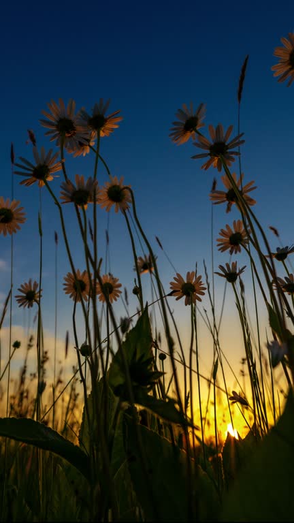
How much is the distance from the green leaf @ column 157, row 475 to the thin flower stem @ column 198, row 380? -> About 244 mm, straight-line.
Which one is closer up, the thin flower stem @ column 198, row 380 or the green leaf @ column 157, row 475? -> Should be the green leaf.
